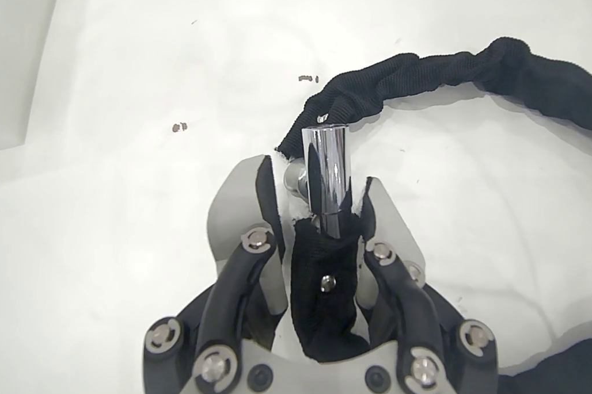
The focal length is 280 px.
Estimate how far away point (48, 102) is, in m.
0.18
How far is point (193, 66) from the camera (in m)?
0.17
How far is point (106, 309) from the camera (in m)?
0.14
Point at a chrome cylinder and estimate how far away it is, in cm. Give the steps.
Pixel: (326, 142)
Edge pixels: (324, 125), (332, 236)
Size in the image = sqrt((332 - 324)**2 + (236 - 125)**2) = 111 px
Physical size ~ 4.7 cm
Distance from the camera = focal length * physical size / size in the image = 280 * 4.7 / 111 = 11.9 cm
